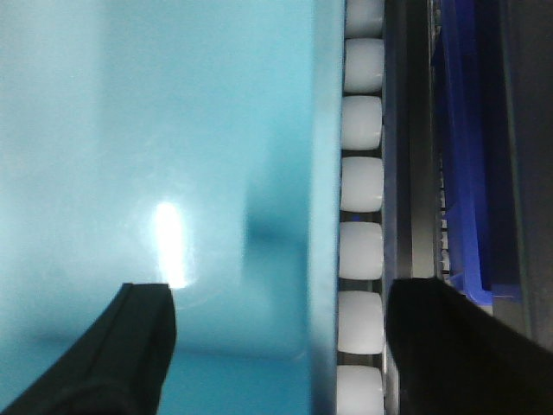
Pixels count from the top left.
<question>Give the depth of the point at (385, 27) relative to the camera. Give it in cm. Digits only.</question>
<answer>23.3</answer>
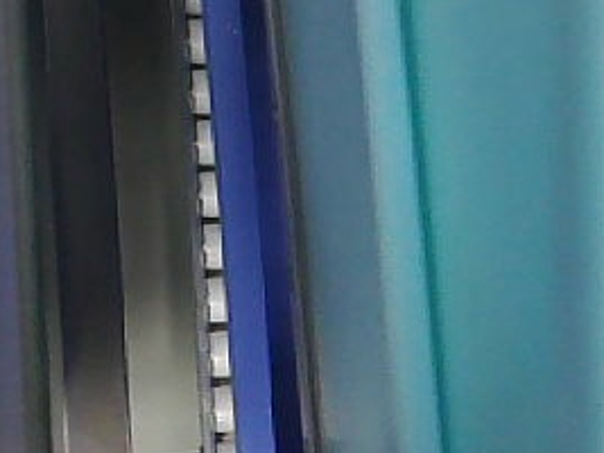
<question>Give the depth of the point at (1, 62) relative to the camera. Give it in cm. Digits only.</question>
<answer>20.4</answer>
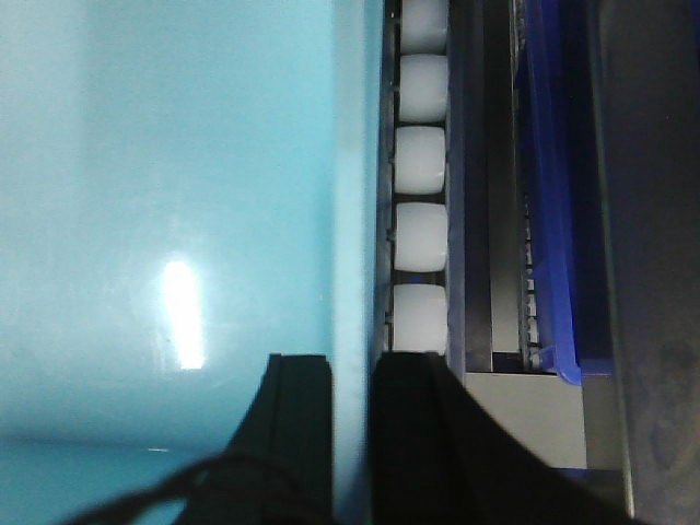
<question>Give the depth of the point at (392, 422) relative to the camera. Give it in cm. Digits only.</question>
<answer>9.5</answer>
